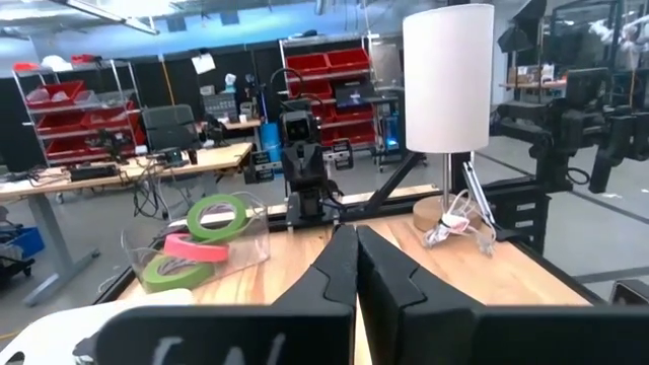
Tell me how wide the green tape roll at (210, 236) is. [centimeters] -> 11.8 centimeters, roughly.
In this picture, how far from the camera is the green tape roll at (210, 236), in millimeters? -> 639 millimeters.
